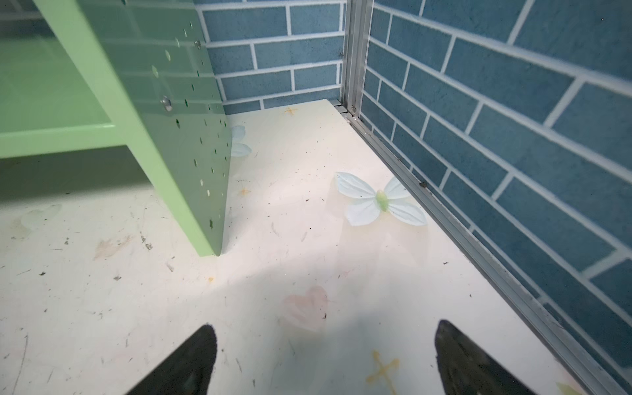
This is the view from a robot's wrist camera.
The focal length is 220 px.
Question: Give me the width of the faint pink heart located at (303, 309), please. (in m) Roughly is fine.
Answer: 0.03 meters wide.

Question: How far does the camera sit from the faint pink heart located at (303, 309)? (in m) Roughly is fine.
Answer: It's 0.18 meters away.

Question: The faint pink heart located at (303, 309) to the white butterfly located at (385, 200), how far? (in m) Roughly is fine.
Answer: 0.15 meters or so.

